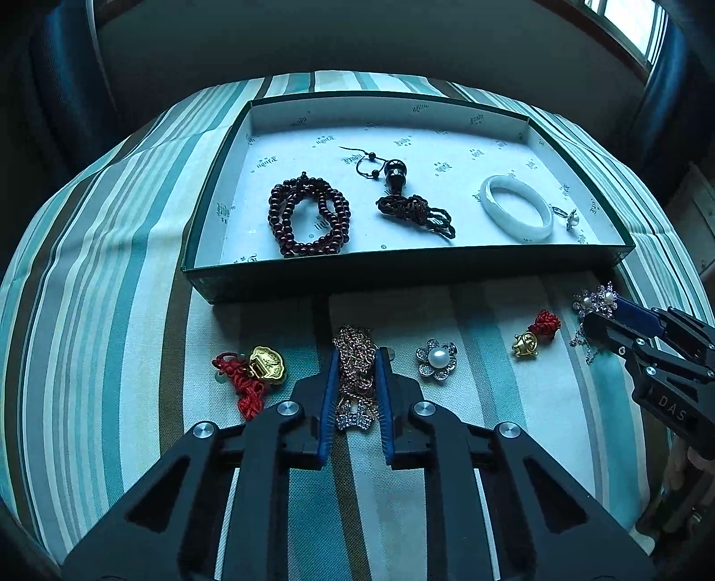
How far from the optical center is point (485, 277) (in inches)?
6.02

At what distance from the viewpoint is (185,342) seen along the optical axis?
0.128 meters

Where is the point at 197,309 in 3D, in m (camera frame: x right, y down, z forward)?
(-0.092, 0.011, 0.138)

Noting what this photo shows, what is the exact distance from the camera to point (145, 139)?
29.7cm

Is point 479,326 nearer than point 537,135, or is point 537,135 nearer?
point 479,326

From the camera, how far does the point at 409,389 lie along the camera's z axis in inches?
3.55

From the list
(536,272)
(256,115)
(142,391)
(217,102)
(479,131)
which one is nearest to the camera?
(142,391)

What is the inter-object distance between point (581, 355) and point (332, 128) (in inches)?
11.37

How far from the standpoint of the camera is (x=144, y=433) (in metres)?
0.099

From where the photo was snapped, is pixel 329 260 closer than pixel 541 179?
Yes

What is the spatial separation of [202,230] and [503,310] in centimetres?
18.0

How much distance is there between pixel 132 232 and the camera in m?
0.164

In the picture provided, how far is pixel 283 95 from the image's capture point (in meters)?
0.215

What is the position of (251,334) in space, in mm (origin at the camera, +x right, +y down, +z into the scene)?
(-55, 23, 134)

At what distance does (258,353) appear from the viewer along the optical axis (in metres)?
0.123

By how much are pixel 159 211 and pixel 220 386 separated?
0.527 feet

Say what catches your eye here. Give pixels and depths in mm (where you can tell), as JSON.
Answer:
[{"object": "rose-gold chain", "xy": [355, 358]}, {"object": "box", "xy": [402, 268], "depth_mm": 131}]

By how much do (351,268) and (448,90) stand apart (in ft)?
1.566
